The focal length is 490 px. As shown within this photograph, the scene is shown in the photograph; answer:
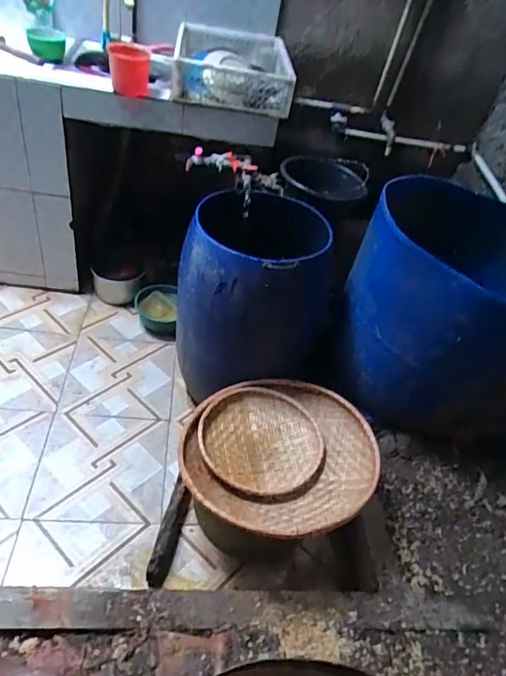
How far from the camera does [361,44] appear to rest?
1989 millimetres

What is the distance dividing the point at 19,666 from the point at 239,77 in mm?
1712

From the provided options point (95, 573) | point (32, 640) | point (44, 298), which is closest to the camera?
point (32, 640)

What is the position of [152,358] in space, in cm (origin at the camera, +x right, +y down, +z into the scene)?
(-42.0, 8.6, 202.5)

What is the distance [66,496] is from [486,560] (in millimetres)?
1274

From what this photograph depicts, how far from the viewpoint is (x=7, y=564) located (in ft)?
4.39

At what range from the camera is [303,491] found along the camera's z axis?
1338 mm

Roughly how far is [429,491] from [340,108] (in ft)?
5.19

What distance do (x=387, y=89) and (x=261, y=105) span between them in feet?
2.32

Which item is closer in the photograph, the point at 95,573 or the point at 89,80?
the point at 95,573

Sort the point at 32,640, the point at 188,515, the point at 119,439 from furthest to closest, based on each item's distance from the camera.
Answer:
the point at 119,439
the point at 188,515
the point at 32,640

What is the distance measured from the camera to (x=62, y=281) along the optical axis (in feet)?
7.15

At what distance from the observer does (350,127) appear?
7.155ft

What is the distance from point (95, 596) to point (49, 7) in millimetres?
1784

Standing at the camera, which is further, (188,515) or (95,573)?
(188,515)

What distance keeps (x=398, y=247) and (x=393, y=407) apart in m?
0.52

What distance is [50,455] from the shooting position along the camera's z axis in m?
1.61

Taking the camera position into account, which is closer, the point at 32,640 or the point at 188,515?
the point at 32,640

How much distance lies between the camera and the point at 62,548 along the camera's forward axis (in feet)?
4.59

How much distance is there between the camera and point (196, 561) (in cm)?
142.9

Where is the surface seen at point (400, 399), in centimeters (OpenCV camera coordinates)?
(46.8, 19.4, 154.1)

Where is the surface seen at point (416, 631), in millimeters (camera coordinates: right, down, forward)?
(413, 742, 1231)

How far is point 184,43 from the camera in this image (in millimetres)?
2031
